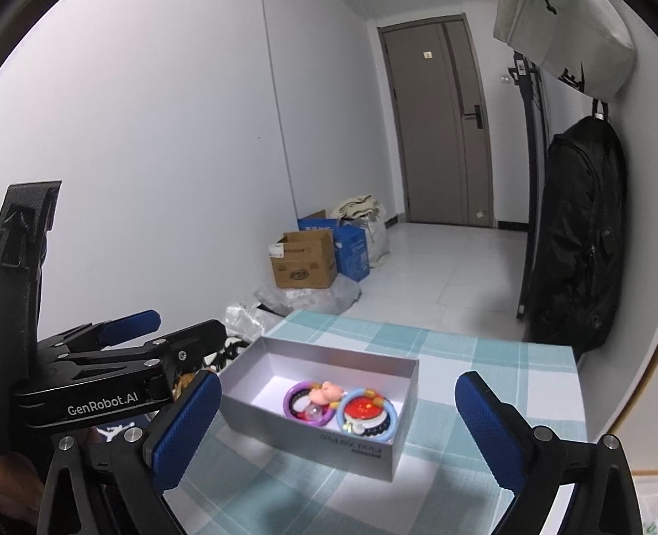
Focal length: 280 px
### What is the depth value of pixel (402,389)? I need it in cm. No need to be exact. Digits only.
25

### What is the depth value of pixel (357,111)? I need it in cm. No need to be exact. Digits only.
190

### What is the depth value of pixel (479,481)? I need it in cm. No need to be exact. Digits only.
15

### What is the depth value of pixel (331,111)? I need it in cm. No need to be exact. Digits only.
165

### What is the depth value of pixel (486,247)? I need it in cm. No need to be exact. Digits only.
177

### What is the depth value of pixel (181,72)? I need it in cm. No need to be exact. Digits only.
82

